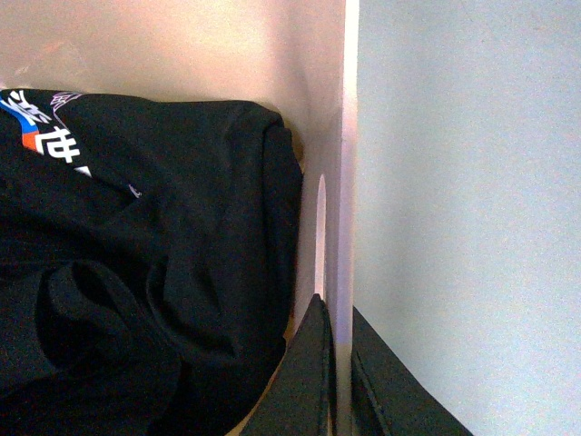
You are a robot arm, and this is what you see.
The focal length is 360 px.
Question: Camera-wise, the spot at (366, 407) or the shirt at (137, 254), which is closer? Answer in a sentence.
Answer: Looking at the spot at (366, 407) and the shirt at (137, 254), the camera sits closer to the spot at (366, 407).

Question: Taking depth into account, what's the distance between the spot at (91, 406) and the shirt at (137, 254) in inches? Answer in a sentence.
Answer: The actual distance between the spot at (91, 406) and the shirt at (137, 254) is close to 3.8 inches.

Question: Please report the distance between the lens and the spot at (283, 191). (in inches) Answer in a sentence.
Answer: Seen from the camera, the spot at (283, 191) lies at a depth of 8.3 inches.

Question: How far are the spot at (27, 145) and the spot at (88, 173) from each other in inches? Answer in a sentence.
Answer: Between the spot at (27, 145) and the spot at (88, 173), the distance is 1.9 inches.

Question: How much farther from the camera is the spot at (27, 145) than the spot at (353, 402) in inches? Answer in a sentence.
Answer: The distance from the camera to the spot at (27, 145) exceeds that to the spot at (353, 402) by 6.7 inches.

